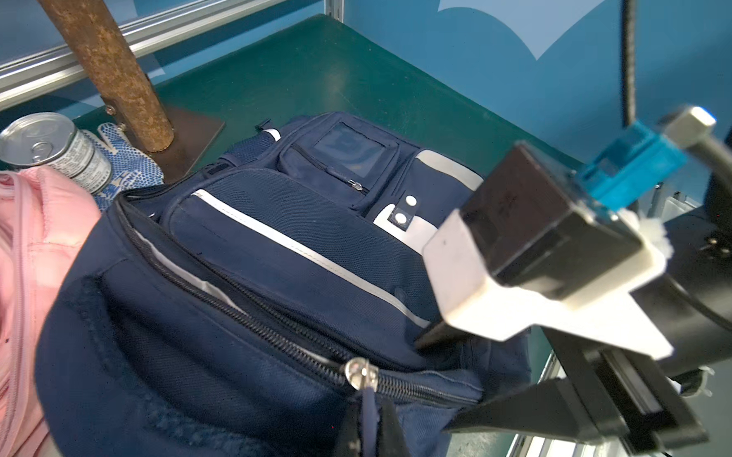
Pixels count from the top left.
Operator: What distance separates pixel column 326, row 231 from the camera (centimeters)? Round it. Digits only.
Robot: 22
Operator: camera to pixel column 428, row 55 distance pls
Use centimeters. Round it. Digits only.
Robot: 57
Operator: is the camera less than 30cm away from pixel column 229, row 222
Robot: Yes
Operator: Compute the depth of pixel column 361, row 145 in camera coordinates. Use centimeters. Round it. Digits only.
Robot: 33
Operator: Compare the depth of pixel column 351, row 426 and pixel column 92, row 16; which is closer to the camera?
Robot: pixel column 351, row 426
Operator: Give me the range from the camera to pixel column 221, row 10. Use centimeters. Round it. Digits only.
Robot: 44
